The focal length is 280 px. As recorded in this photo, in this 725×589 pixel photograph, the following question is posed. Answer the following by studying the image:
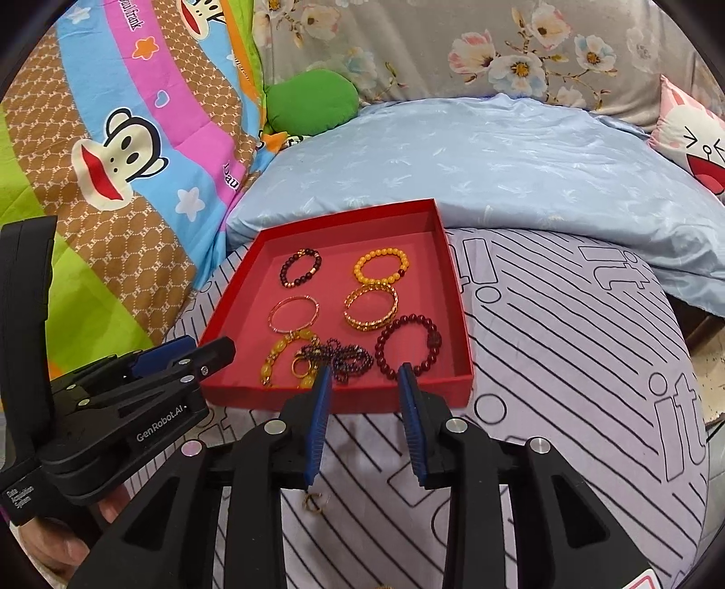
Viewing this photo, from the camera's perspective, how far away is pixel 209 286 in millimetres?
401

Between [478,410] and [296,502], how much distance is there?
155 mm

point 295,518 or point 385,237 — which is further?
point 385,237

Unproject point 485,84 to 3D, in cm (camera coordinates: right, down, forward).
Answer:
(43.8, -79.5, 70.7)

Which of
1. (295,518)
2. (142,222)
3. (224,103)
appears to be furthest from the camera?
(224,103)

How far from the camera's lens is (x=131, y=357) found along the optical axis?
0.137m

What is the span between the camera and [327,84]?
2.549 ft

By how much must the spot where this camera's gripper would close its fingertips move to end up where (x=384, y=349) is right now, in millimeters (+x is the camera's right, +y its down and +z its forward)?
(17, 2, 117)

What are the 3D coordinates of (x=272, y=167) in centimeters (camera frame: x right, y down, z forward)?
(-23.3, -35.2, 63.0)

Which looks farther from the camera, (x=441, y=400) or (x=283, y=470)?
(x=441, y=400)

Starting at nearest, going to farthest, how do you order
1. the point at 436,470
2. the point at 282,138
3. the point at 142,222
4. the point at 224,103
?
1. the point at 436,470
2. the point at 142,222
3. the point at 224,103
4. the point at 282,138

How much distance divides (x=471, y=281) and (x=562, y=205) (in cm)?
18.5

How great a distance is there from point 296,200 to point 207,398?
333mm

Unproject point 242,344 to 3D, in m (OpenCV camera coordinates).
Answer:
(-0.136, 0.044, 0.294)

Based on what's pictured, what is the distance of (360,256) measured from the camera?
0.350 metres

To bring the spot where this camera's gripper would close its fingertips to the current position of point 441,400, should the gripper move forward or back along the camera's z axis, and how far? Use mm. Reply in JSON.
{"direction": "back", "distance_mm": 37}

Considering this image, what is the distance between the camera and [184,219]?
1.265ft

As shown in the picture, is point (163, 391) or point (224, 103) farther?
point (224, 103)

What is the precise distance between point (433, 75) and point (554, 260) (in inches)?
35.80

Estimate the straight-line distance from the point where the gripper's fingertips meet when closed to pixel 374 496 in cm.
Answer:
10.3

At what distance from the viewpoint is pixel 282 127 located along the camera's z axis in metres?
0.774

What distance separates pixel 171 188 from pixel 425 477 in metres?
0.516

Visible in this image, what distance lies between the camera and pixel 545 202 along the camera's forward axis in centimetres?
29.7

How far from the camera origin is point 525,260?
10.93 inches

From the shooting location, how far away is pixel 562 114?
58.1 cm

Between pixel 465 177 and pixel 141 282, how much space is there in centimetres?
51.1

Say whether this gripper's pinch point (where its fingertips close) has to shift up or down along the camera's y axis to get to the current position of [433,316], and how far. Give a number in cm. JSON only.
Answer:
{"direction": "up", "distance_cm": 2.6}
